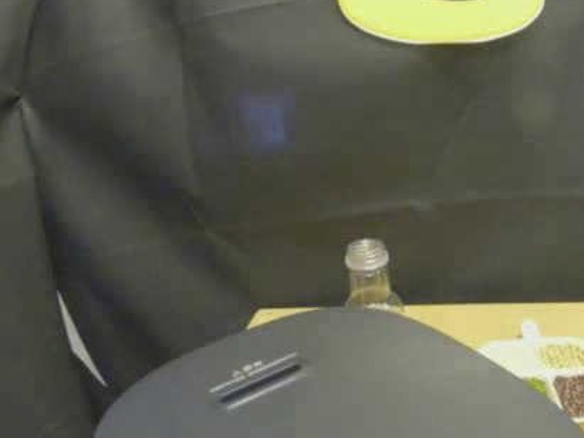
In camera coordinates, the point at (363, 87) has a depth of 26.8in.
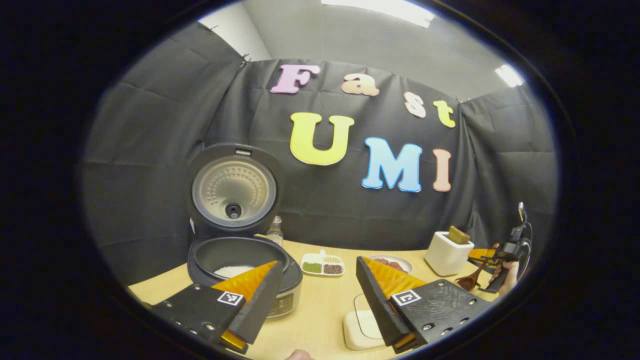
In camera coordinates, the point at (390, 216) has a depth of 32.8in.
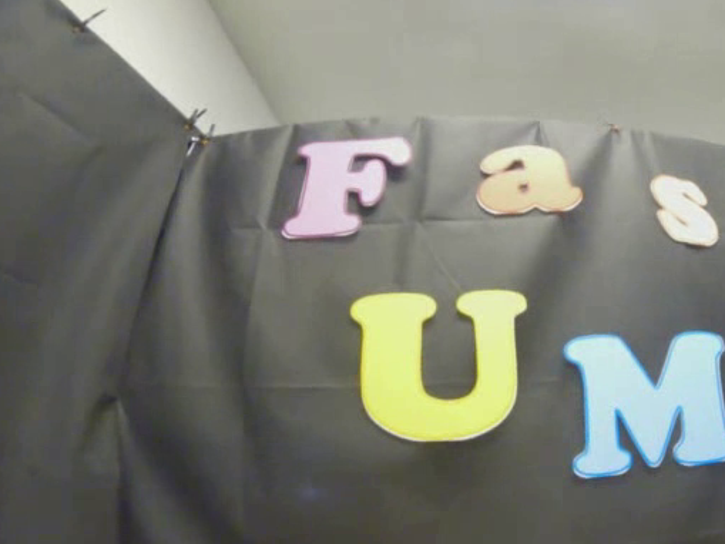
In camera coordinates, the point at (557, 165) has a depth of 36.8in.
